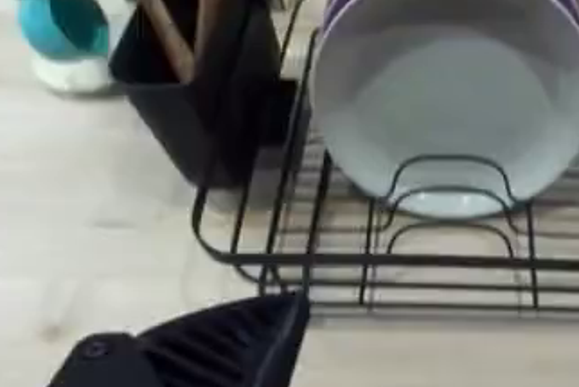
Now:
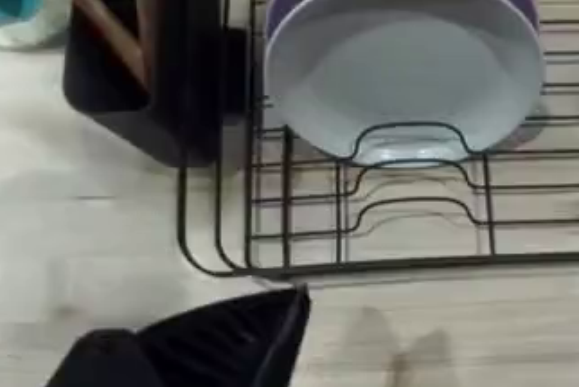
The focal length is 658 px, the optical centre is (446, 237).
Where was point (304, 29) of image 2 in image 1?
[357, 37]
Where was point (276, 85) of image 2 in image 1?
[319, 105]
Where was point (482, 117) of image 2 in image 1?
[526, 162]
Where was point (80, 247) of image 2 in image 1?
[87, 270]
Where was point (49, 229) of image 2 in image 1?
[61, 251]
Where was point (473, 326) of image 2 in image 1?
[510, 383]
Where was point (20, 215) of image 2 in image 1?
[35, 235]
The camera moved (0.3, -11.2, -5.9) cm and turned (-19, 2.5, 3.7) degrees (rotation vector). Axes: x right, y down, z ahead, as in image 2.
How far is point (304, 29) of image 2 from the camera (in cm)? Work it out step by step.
In image 1: (357, 37)
Lens distortion: small
With the camera's turn undone = (357, 37) rotated by (19, -2.5, -3.7) degrees = (285, -233)
Parallax in y = -233 - 29 = -262 px
Pixels from centre = -233 - 237 = -470 px
Depth = (focal length * move down - pixels from centre * move ahead) / parallax = (658 * (-11.2) - (-470) * (-5.9)) / (-262) = (-7369.6 - 2773) / (-262) = -10142.6 / (-262) = 38.7 cm
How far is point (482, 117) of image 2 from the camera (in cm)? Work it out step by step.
In image 1: (526, 162)
Lens distortion: small
With the camera's turn undone = (526, 162) rotated by (19, -2.5, -3.7) degrees = (490, -81)
Parallax in y = -81 - 117 = -198 px
Pixels from centre = -81 - 237 = -318 px
Depth = (focal length * move down - pixels from centre * move ahead) / parallax = (658 * (-11.2) - (-318) * (-5.9)) / (-198) = (-7369.6 - 1876.2) / (-198) = -9245.8 / (-198) = 46.7 cm
